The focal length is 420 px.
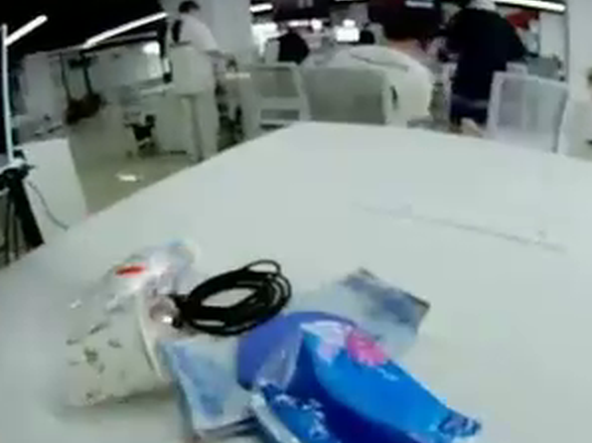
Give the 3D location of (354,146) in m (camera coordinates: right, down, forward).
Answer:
(0.135, -0.176, 0.953)

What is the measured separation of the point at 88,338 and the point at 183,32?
3626mm

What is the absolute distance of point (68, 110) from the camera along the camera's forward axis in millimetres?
4631

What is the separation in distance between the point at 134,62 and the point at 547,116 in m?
4.669

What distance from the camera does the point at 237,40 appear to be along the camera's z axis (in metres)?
4.795

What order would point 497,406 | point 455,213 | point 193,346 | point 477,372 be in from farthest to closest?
point 455,213 > point 193,346 > point 477,372 > point 497,406

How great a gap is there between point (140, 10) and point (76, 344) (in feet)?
19.050

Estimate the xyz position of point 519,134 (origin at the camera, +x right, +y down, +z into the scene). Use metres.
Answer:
(1.148, -0.500, 1.925)

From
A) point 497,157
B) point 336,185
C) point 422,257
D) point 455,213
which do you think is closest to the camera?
point 422,257

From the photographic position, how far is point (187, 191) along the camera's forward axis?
29.90 inches

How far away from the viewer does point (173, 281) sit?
16.60 inches

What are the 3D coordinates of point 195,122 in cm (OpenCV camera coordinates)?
(-87.7, -92.6, 367.6)

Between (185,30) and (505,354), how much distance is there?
12.094 feet

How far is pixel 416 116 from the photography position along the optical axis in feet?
7.922

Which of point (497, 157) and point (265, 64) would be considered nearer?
point (497, 157)

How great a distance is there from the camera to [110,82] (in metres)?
4.777

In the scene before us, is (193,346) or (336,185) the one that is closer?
(193,346)

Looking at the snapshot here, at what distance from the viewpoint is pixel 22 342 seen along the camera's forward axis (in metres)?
0.371

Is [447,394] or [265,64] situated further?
[265,64]

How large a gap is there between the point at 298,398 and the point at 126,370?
12.7 cm

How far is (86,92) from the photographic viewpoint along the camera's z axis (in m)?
4.716

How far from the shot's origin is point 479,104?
7.148ft

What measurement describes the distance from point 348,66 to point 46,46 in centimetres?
414.3
